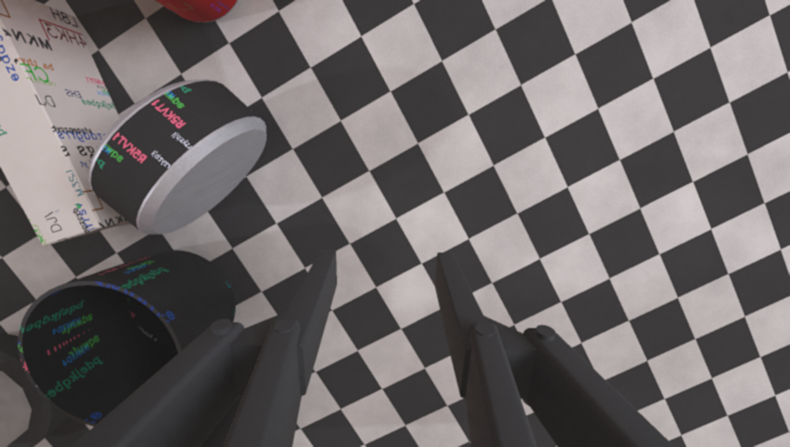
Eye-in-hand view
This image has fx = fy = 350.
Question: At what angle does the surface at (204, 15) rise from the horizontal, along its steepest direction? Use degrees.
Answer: around 90 degrees

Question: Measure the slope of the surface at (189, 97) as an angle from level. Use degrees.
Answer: around 52 degrees

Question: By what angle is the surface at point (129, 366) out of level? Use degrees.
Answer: around 86 degrees

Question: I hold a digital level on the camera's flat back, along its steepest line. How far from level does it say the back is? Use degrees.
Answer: around 12 degrees

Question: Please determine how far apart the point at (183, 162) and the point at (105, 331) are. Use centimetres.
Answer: around 16 cm

